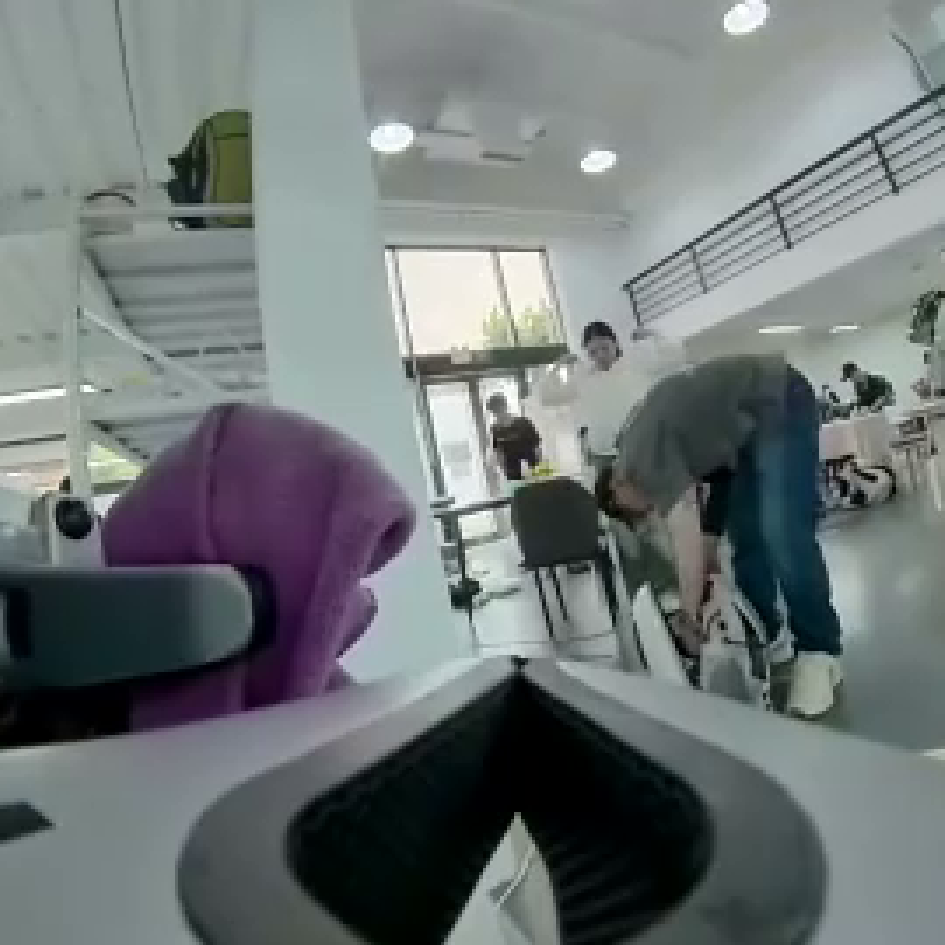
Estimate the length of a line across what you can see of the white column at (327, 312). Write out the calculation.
Physical size: about 25.6 cm
Endpoints: (263, 324), (391, 302)
Apparent size = sqrt((391 - 263)^2 + (324 - 302)^2) = 130 px
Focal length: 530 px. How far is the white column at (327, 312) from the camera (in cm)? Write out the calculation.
Depth = focal length * physical size / apparent size = 530 * 25.6 / 130 = 104.4 cm
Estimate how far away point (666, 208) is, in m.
7.54
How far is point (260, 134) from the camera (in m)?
1.00
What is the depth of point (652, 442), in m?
1.58
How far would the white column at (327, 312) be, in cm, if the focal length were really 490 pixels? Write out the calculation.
Depth = focal length * physical size / apparent size = 490 * 25.6 / 130 = 96.5 cm
